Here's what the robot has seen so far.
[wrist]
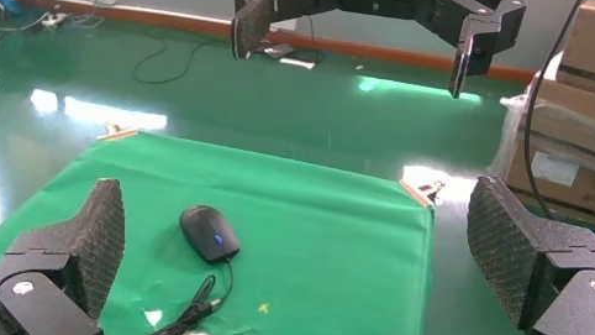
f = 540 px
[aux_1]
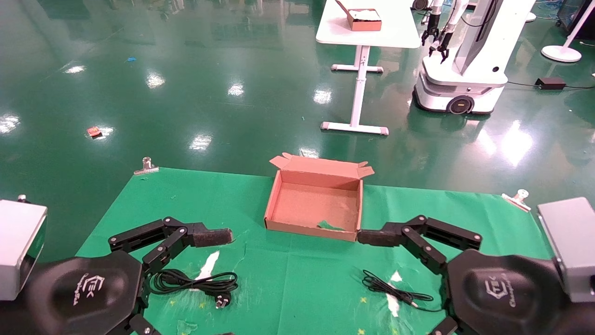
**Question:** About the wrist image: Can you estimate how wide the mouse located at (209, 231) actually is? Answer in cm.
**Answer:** 6.0 cm.

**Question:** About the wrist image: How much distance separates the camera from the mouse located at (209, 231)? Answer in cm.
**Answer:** 72.4 cm.

